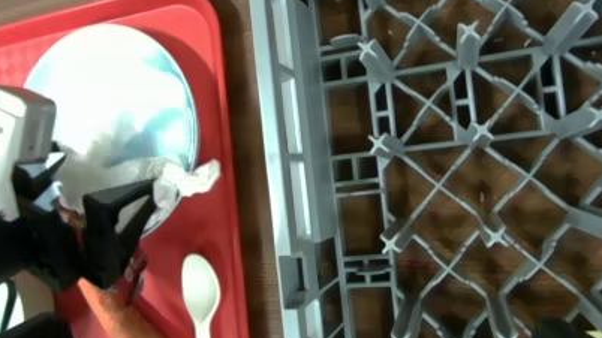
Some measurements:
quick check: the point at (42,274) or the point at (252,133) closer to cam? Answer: the point at (42,274)
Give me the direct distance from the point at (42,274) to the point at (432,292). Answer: about 0.261 m
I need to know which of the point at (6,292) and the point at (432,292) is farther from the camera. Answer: the point at (6,292)
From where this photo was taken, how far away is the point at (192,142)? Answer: about 0.375 m
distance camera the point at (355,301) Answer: about 0.347 m
